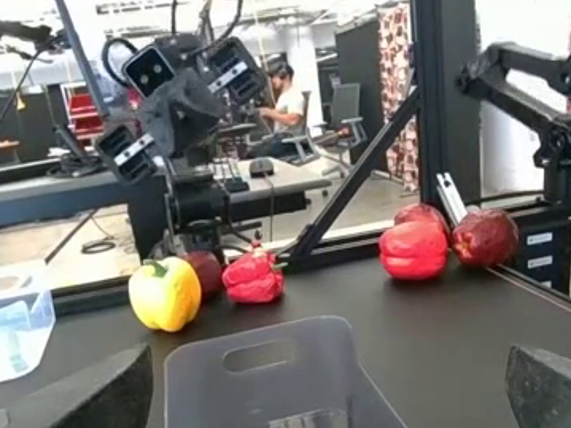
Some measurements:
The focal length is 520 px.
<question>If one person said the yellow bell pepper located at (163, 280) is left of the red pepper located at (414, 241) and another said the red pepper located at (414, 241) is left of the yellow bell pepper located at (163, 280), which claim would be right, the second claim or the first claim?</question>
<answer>the first claim</answer>
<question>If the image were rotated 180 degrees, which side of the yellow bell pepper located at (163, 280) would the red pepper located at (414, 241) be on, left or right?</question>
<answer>left</answer>
